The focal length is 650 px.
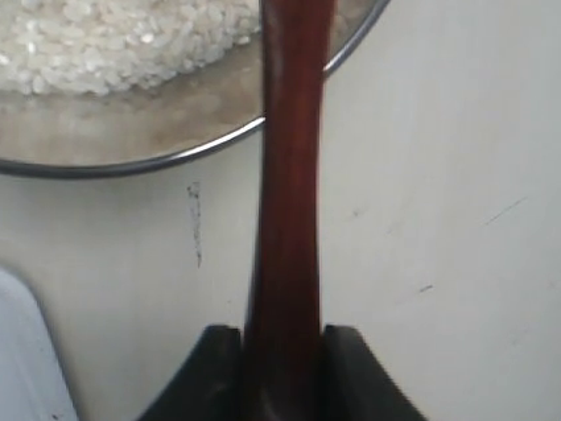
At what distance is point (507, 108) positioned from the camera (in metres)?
0.29

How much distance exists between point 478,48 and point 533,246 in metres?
0.15

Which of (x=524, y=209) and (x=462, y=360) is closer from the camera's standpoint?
(x=524, y=209)

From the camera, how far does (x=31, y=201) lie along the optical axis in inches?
8.51

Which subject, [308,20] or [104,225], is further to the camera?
[104,225]

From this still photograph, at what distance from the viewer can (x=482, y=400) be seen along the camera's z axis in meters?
0.46

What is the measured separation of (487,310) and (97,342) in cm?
23.6

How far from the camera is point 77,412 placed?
284mm

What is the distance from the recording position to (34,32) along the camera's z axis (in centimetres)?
14.6

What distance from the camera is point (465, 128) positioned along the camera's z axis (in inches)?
11.37

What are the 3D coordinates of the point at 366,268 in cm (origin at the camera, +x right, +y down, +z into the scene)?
(4.2, 2.8, 31.7)

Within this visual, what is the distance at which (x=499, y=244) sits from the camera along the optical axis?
357 mm

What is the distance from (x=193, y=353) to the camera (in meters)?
0.10

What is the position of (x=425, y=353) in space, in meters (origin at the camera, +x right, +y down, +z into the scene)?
(0.087, 0.085, 0.389)

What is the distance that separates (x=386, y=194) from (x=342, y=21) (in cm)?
14.3

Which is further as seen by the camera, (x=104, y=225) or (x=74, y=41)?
(x=104, y=225)

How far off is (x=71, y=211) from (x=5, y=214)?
21 mm
